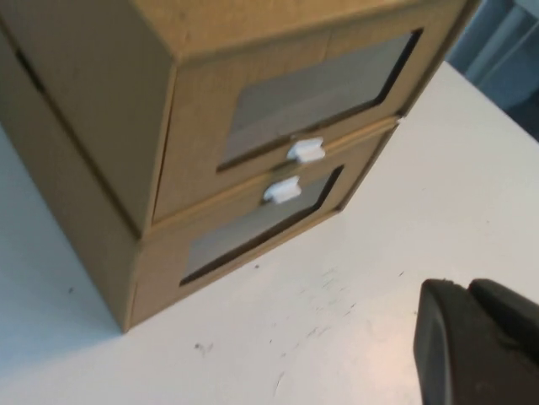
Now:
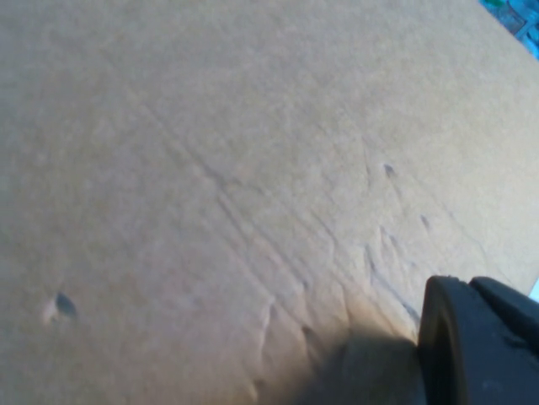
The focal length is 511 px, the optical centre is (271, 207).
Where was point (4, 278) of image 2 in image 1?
out of view
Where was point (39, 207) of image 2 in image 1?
out of view
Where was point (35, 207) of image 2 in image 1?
out of view
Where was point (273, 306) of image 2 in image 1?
out of view
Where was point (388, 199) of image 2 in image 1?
out of view
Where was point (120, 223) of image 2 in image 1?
out of view
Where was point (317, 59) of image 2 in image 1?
out of view
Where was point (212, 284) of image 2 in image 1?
out of view
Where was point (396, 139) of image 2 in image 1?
out of view
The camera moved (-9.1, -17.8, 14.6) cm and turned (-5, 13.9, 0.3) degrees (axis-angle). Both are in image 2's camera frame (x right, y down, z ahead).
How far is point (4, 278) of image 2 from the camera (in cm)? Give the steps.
In image 1: out of view, so can't triangulate
Depth ≈ 7.8 cm
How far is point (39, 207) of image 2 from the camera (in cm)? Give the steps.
In image 1: out of view, so can't triangulate
Depth ≈ 8.7 cm
